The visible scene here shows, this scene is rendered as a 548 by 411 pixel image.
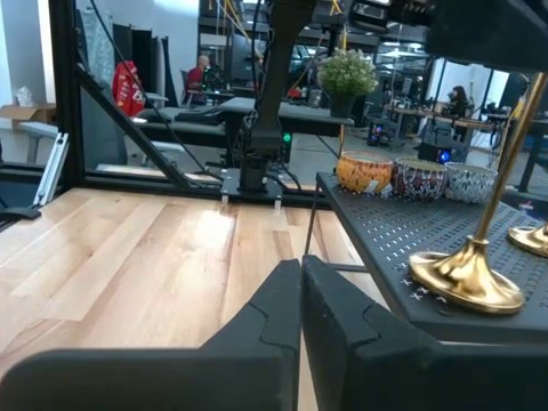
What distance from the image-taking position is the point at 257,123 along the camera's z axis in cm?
68.6

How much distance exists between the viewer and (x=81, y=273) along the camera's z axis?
448mm

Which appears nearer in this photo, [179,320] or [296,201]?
[179,320]

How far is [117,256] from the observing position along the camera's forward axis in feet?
1.63

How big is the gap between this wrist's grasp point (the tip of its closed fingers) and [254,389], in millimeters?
75

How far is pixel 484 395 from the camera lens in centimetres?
3.6

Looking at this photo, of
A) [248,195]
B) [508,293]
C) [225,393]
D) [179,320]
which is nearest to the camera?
[225,393]

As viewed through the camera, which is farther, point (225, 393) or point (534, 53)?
point (534, 53)

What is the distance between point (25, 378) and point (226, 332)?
32mm

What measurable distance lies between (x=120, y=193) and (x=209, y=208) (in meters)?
0.19

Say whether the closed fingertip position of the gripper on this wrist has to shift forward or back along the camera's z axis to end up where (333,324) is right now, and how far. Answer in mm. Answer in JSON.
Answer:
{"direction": "back", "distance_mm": 32}

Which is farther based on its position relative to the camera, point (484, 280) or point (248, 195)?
point (248, 195)

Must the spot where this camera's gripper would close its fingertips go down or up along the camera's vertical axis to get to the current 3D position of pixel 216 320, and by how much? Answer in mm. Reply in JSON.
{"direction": "down", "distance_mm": 102}

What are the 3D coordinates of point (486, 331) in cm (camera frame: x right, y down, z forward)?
(11.2, 6.7, 19.5)

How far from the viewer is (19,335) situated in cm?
33.7

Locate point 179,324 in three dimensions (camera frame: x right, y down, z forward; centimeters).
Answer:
(-9.6, 12.2, 37.7)

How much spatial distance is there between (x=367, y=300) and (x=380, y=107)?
4134 mm

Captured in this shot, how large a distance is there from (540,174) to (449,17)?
4.42 meters

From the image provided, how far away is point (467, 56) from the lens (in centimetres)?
22.3

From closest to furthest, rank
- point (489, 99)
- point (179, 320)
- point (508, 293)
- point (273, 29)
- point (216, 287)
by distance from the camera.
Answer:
point (508, 293) → point (179, 320) → point (216, 287) → point (273, 29) → point (489, 99)

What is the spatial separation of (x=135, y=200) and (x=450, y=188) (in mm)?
550

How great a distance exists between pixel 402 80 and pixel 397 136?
58.3 centimetres

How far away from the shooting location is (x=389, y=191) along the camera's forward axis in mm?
438

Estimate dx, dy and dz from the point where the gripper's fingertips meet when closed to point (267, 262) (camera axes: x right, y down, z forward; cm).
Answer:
(-1.9, 6.1, 41.7)

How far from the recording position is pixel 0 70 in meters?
2.93

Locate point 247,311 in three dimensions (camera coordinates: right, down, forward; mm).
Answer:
(-5, 20, 70)

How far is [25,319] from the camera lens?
0.36 metres
